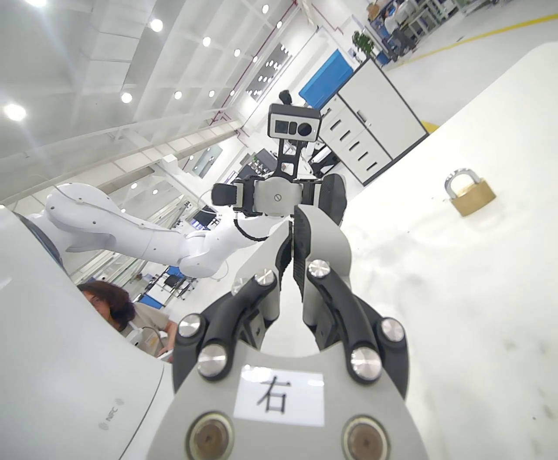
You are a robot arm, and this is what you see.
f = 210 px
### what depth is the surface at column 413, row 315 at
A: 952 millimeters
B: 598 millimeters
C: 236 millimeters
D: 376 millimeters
C

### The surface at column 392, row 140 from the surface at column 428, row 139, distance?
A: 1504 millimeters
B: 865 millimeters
A

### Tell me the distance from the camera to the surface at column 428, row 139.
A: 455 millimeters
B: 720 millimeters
A

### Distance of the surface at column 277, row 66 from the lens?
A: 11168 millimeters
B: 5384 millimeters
B

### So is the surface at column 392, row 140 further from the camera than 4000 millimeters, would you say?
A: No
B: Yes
A

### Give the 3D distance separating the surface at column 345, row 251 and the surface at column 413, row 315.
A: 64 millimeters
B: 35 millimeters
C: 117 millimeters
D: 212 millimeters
D

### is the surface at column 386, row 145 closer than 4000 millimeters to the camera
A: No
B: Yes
B

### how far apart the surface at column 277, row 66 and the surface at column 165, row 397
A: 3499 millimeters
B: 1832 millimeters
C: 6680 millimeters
C

